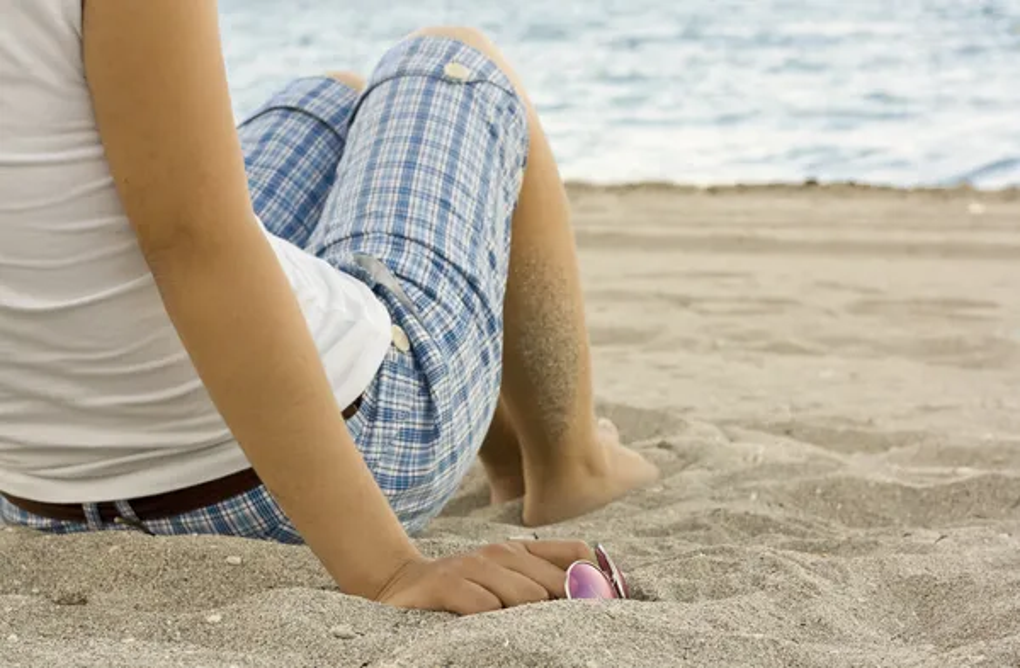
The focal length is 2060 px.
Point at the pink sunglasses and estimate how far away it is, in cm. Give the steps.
Position in the image: (595, 578)
Opposite edges: (566, 577), (626, 580)
Span in the image = sqrt((626 - 566)**2 + (580 - 577)**2) = 60 px
True span ~ 5.0 cm
Distance = focal length * true span / span in the image = 2060 * 5.0 / 60 = 171.7 cm
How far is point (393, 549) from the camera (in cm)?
168.4
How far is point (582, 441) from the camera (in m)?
2.334
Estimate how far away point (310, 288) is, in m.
1.808
